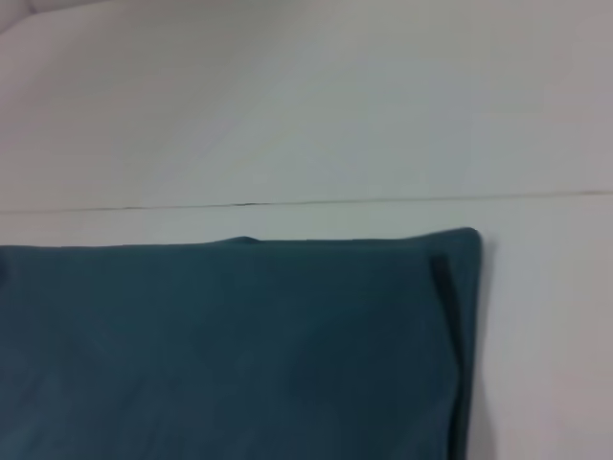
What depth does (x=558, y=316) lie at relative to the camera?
32.2cm

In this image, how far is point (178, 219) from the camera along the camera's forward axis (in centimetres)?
49.1

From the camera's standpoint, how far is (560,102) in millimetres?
484

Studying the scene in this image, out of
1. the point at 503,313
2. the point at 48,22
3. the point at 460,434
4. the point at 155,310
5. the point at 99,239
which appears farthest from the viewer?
the point at 48,22

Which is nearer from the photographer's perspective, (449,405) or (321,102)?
(449,405)

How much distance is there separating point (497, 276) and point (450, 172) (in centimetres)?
11.8

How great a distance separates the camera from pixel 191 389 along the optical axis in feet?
1.124

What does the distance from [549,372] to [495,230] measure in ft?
0.378

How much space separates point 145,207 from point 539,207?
0.328 metres

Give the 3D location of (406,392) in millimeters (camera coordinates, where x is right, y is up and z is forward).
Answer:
(49, -84, 305)

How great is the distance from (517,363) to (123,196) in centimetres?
38.4

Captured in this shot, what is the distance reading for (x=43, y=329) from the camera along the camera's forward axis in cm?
42.1

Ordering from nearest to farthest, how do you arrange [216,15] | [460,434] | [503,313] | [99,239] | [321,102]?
[460,434] < [503,313] < [99,239] < [321,102] < [216,15]

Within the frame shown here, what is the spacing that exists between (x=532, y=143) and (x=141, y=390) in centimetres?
33.3

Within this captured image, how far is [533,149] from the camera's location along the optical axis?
444mm

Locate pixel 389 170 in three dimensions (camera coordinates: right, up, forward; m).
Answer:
(0.063, 0.050, 0.471)

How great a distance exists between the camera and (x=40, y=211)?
1.846 feet

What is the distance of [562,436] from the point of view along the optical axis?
0.271 m

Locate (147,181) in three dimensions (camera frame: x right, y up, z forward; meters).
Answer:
(-0.157, 0.048, 0.555)

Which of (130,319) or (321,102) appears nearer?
(130,319)

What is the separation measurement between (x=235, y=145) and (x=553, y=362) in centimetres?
36.5

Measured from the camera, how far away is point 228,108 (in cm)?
63.3

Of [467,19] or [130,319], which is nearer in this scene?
[130,319]
